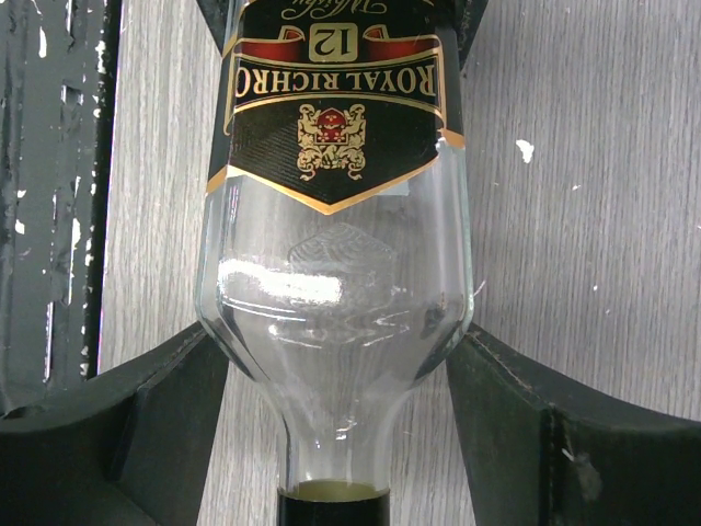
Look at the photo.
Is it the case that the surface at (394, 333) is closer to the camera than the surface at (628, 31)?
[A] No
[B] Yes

B

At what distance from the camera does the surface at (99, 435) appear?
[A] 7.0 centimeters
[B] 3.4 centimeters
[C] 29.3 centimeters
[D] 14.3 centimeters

A

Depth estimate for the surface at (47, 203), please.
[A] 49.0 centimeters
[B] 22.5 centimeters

B

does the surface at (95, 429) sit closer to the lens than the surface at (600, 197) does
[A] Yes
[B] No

A

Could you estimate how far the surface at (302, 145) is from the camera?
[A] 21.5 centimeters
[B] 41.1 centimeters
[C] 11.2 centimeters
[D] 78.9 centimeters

C

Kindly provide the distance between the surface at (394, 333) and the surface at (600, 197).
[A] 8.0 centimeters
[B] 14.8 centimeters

B

